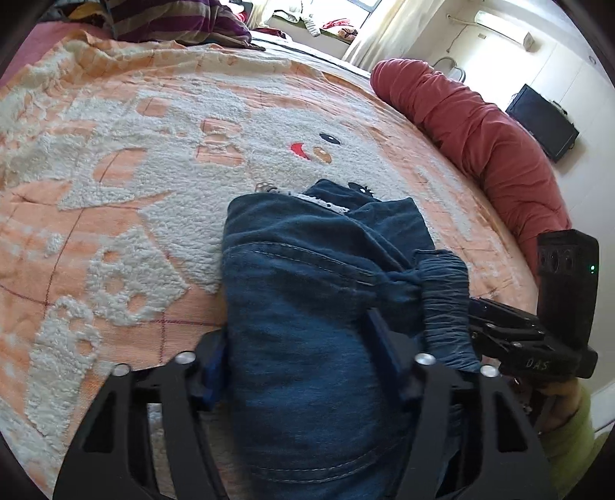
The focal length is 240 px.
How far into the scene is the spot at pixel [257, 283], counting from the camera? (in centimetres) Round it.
10
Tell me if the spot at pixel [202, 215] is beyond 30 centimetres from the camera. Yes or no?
no
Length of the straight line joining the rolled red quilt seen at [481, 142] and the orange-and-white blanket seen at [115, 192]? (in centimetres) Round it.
86
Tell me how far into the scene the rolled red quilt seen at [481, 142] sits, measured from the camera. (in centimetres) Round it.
53
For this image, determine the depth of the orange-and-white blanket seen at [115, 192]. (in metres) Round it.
0.13
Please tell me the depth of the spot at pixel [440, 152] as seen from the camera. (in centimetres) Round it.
65
